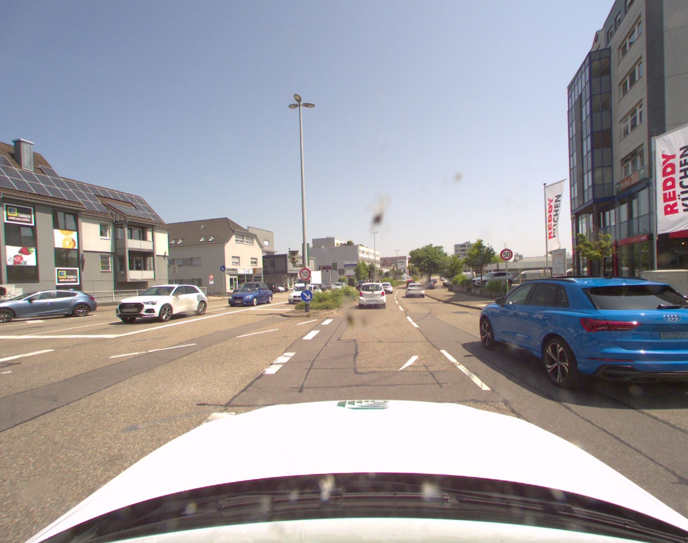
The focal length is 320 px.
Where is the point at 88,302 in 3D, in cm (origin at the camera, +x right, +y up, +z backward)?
(-1330, -161, -1720)

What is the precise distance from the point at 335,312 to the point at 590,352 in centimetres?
1312

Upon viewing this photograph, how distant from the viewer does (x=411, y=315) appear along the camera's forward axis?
14.7 m

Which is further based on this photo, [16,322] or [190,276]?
[190,276]

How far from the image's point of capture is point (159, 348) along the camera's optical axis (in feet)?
26.3

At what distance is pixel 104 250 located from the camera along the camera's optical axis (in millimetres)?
31750

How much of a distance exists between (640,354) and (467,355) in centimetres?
333

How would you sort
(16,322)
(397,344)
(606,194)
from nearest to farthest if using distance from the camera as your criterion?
(397,344), (16,322), (606,194)

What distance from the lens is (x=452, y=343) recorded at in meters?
7.77

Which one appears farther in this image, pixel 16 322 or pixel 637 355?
pixel 16 322

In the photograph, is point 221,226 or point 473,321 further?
point 221,226

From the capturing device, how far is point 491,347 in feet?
22.5

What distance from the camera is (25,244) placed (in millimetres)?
26194

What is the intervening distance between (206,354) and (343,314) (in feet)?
29.3

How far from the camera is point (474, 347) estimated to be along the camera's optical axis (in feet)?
23.8

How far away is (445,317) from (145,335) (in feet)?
36.0

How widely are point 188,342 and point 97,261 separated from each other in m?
29.6

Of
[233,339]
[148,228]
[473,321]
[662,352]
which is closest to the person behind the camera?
[662,352]

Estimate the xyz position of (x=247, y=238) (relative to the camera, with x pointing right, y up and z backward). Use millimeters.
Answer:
(-15863, 5382, -53709)

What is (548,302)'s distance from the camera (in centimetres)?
569

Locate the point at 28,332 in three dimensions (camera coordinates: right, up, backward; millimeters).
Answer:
(-10851, -2102, -11462)

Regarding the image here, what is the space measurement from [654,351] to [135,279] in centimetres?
3847

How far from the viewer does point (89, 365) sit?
6.27m
